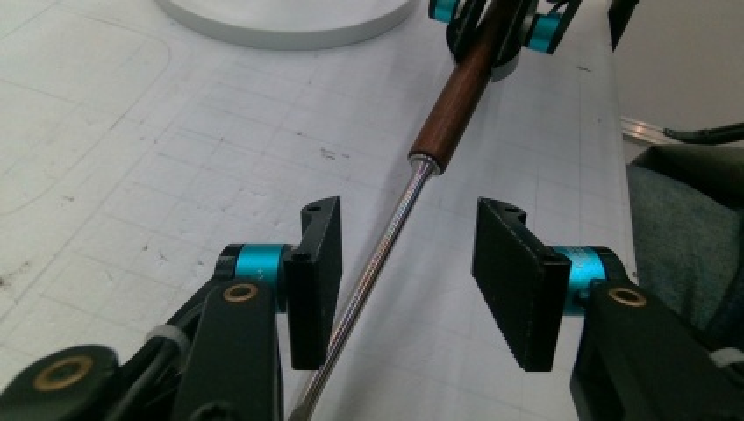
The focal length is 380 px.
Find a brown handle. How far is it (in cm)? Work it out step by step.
Pixel: (450, 114)
Edge pixels: (454, 73), (483, 88)
Apparent size = √((483 - 454)² + (88 - 73)²) = 33 px
Real size ≈ 1.5 cm
Depth = focal length × real size / apparent size = 380 × 1.5 / 33 = 17.3 cm
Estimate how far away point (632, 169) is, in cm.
31.1
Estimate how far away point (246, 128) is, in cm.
20.7
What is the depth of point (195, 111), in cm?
21.1
